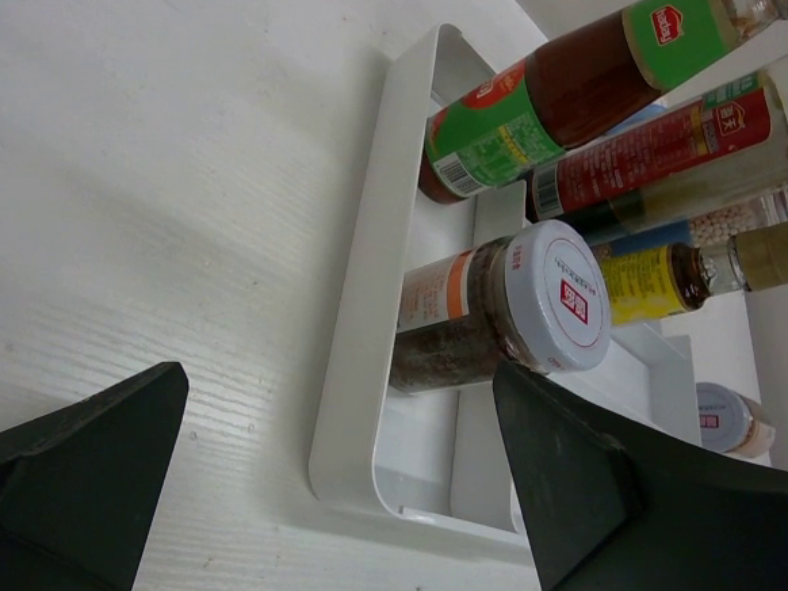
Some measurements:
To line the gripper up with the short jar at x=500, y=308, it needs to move 6 cm right.
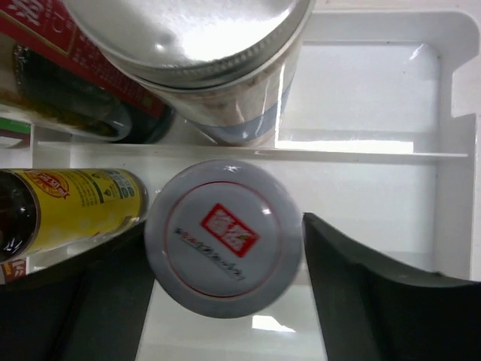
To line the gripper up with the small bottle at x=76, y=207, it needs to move 7 cm left.
